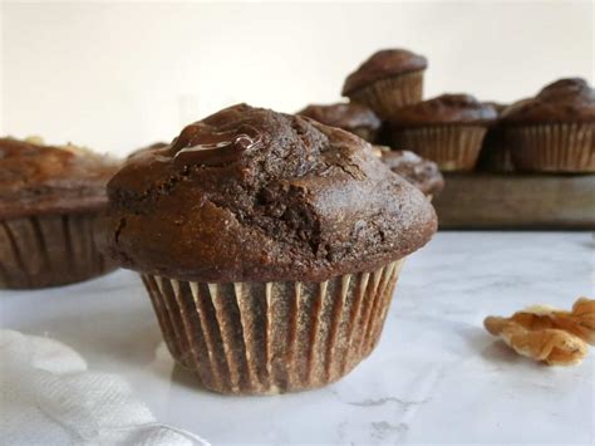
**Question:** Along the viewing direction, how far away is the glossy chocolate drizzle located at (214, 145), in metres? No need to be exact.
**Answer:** Looks like 0.21 metres.

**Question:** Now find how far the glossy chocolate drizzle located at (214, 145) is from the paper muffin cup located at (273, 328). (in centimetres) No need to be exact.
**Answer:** Close to 5 centimetres.

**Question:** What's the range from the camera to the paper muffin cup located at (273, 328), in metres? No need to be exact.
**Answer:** Looks like 0.22 metres.

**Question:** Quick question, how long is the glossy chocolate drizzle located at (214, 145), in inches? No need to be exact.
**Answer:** Around 1 inch long.

